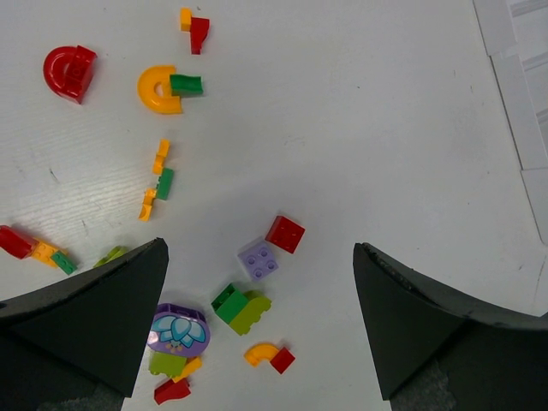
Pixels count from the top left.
(1) Find the real distance, not the image one, between the green brick at (231, 301) and the lilac brick at (258, 259). Measure in inches.
Solution: 2.0
(2) How wide must the gripper open to fit around the lilac brick at (258, 259), in inches?
Solution: 1.3
(3) gripper aperture needed for the green brick at (231, 301), in inches?
Solution: 1.2
